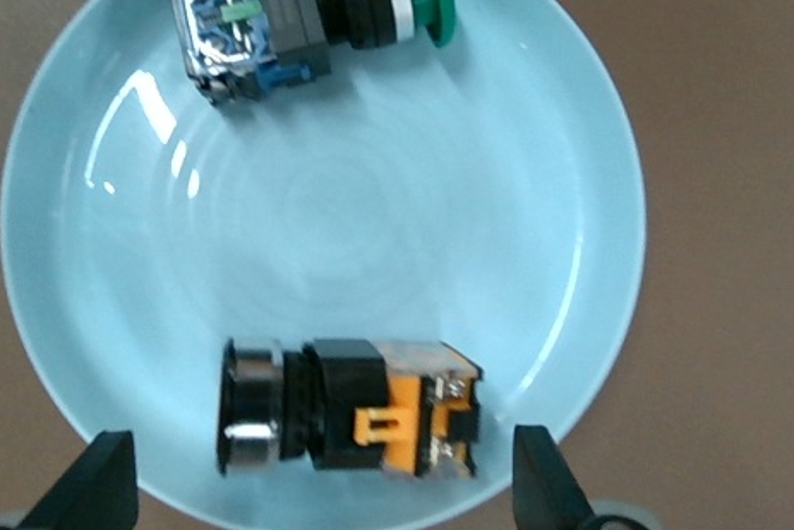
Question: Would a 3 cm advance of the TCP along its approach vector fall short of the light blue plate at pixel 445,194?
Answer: yes

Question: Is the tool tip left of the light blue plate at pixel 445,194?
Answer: yes

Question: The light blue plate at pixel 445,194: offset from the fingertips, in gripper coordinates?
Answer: right 3.4 cm / up 5.7 cm / forward 5.1 cm

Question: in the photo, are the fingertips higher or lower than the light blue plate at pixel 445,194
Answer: lower

